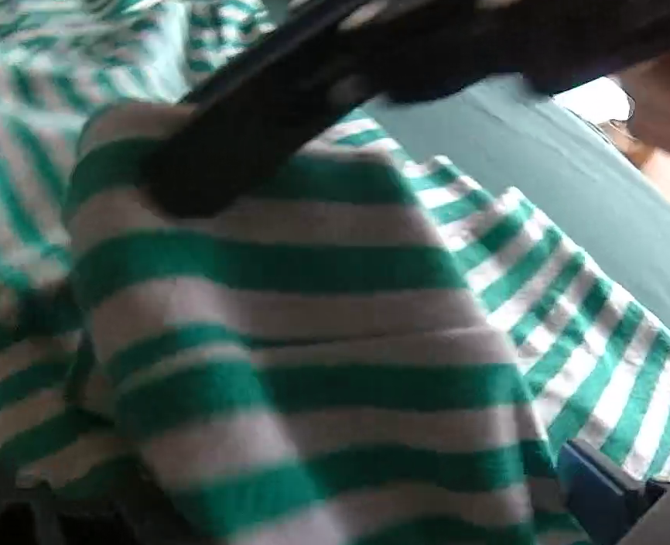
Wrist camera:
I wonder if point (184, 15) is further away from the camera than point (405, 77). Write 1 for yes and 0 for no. 1
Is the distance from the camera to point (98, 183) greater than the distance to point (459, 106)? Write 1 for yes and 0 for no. 0
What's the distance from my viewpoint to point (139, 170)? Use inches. 4.3
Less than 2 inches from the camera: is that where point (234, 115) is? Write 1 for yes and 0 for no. 0
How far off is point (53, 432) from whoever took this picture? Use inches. 5.8
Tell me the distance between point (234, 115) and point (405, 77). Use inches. 1.3
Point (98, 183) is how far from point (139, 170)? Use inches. 0.3
